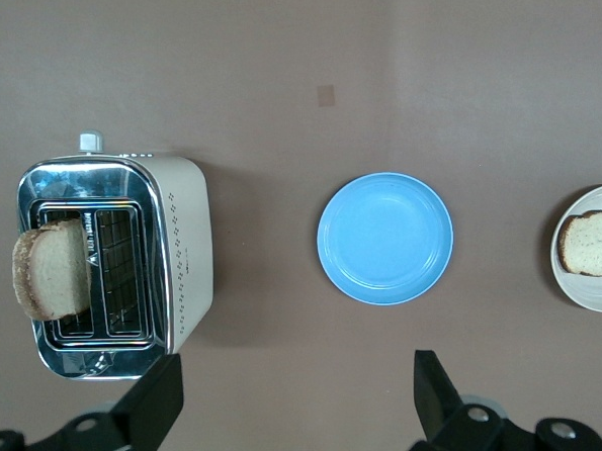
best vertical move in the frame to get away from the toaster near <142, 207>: down
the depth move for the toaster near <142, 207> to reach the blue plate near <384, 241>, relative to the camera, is farther
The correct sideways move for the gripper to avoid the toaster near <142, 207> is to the right.
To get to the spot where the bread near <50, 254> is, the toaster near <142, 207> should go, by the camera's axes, 0.086 m to the left, 0.047 m down and 0.015 m back.
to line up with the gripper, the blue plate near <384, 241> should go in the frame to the left.
